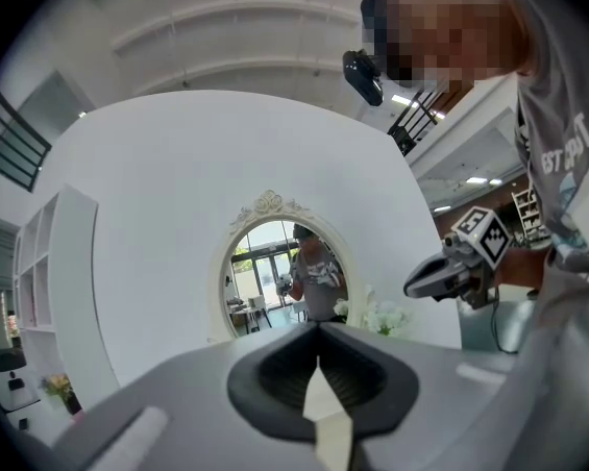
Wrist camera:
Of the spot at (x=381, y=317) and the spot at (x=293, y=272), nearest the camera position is the spot at (x=381, y=317).
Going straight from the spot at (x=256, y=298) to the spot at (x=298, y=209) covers 365 millimetres.
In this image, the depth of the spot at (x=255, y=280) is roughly 562 millimetres.
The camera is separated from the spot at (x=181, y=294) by 488 millimetres.
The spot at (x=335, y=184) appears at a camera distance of 675 millimetres.
